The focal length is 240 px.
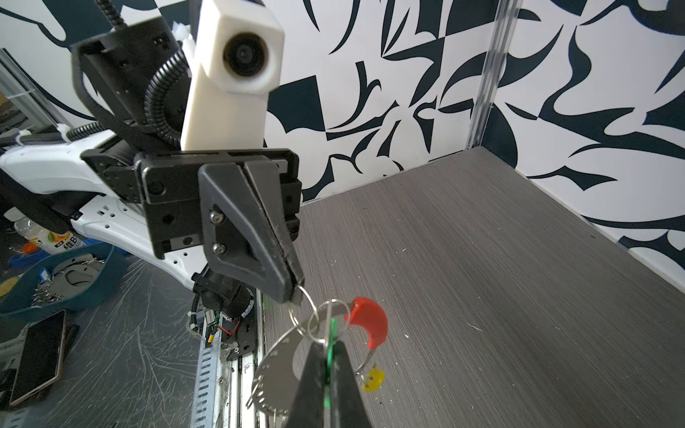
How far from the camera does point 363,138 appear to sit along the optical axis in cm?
70.4

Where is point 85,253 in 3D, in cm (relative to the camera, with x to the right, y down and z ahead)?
(-66.1, 9.4, 65.9)

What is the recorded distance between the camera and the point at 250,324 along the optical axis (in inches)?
19.07

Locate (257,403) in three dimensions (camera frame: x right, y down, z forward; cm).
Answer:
(-3.5, 8.8, 12.1)

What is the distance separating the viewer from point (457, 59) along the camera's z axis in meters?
0.62

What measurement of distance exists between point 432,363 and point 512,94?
2.156ft

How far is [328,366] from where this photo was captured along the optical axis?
81 mm

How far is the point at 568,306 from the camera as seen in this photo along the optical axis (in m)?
0.41

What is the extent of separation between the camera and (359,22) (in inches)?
20.54

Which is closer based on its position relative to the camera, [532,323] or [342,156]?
[532,323]

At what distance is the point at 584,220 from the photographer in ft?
1.68

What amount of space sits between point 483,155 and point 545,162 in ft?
0.48

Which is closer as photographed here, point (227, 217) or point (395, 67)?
point (227, 217)

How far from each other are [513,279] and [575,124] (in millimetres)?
347

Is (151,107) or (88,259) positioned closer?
(151,107)

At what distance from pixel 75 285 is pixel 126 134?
0.70 m

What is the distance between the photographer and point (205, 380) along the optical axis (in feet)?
1.43
